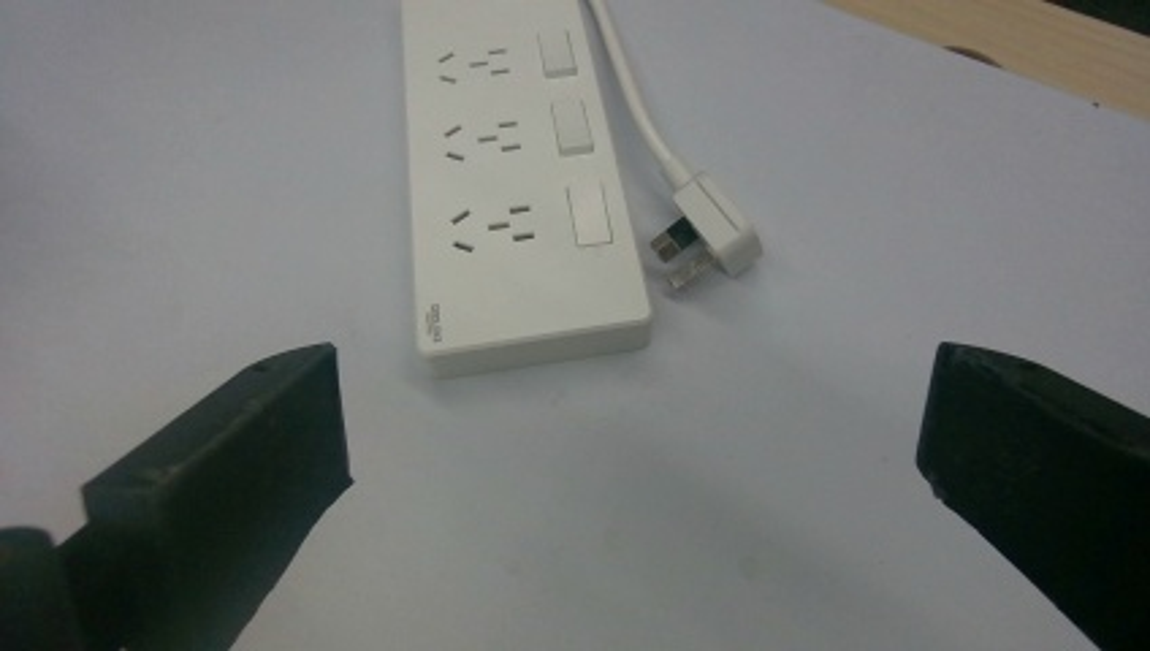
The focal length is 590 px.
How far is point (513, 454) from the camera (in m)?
0.217
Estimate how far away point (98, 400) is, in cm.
22.9
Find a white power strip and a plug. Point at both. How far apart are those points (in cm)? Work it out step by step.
White power strip: pixel (530, 269), depth ≈ 22.0 cm
Plug: pixel (711, 223), depth ≈ 21.7 cm
Gap across the image ≈ 6.9 cm
Depth gap = 22.0 - 21.7 = 0.3 cm
Distance = √(gap across the image² + depth gap²) = √(6.9² + 0.3²) = 6.9 cm
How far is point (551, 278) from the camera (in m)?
0.219
